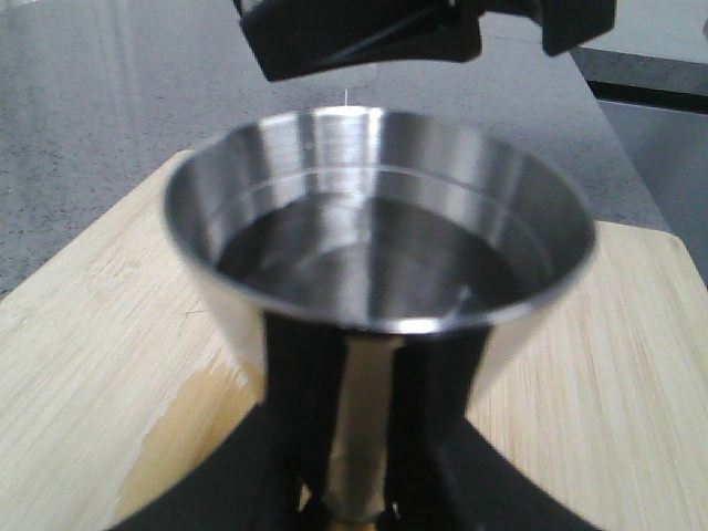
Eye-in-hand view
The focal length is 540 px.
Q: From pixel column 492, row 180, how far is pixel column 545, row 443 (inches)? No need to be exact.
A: 5
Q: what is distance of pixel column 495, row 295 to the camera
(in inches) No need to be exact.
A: 4
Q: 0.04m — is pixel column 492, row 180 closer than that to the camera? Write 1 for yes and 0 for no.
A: 0
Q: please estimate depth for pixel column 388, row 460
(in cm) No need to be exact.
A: 8
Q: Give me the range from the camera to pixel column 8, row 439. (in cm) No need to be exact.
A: 16
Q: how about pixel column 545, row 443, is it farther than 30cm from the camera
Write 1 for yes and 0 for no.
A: 0
